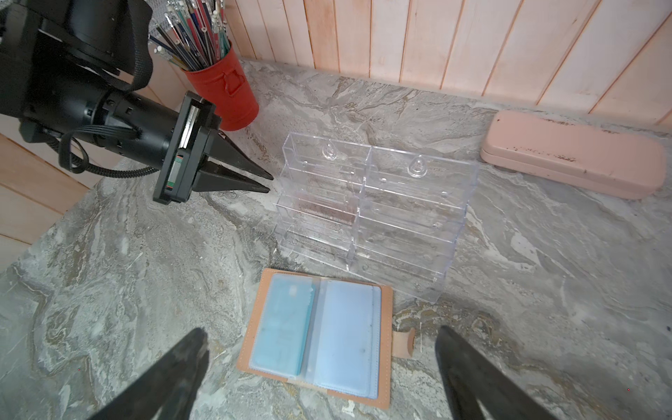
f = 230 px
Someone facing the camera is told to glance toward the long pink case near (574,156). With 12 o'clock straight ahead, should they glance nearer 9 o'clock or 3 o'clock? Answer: 9 o'clock
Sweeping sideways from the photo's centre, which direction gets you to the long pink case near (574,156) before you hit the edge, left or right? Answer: right
